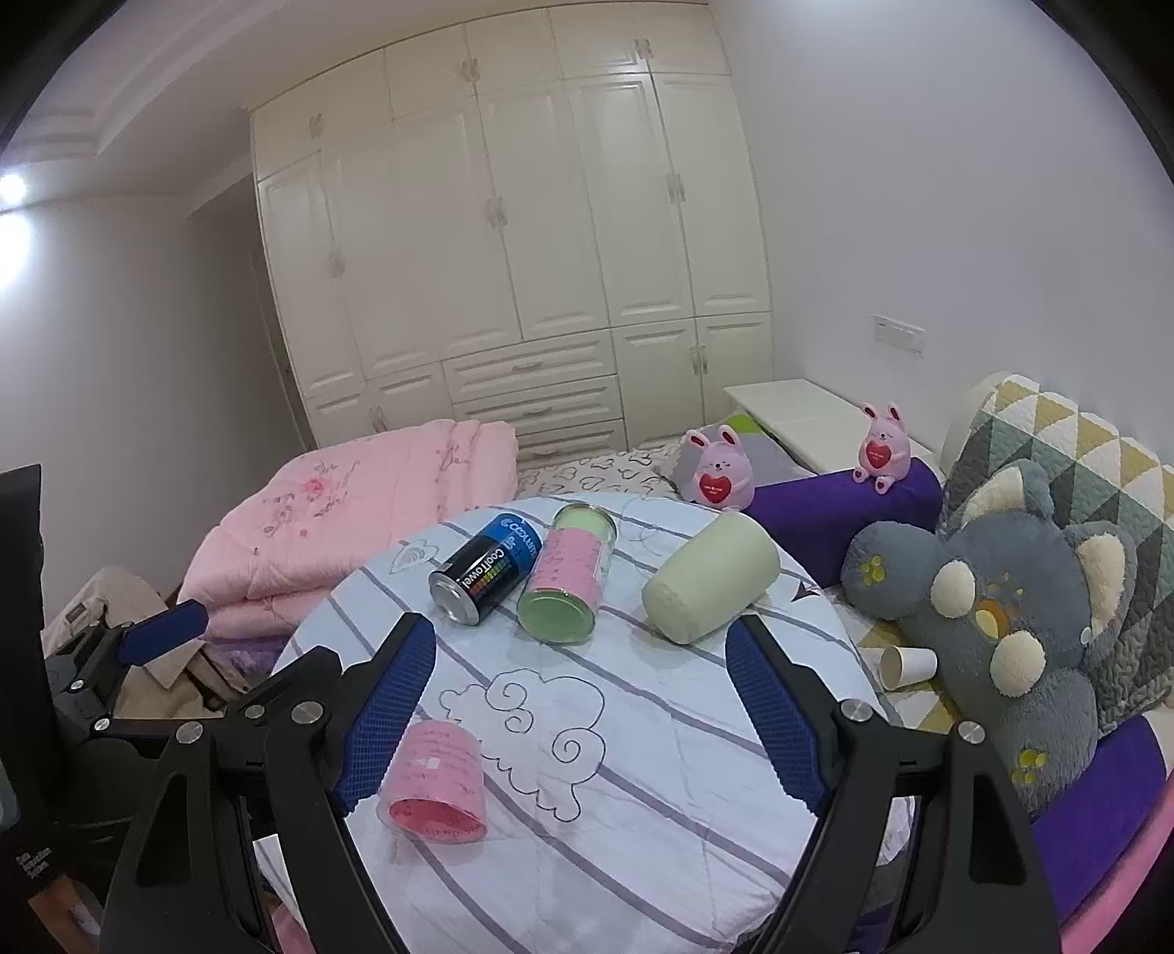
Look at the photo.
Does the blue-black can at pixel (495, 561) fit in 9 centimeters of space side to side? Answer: Yep
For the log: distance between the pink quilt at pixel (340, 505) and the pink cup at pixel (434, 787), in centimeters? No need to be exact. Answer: 107
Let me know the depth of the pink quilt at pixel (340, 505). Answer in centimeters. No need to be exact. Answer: 110
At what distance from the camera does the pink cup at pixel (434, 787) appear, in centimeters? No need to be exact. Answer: 21
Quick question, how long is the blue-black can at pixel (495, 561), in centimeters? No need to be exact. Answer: 12
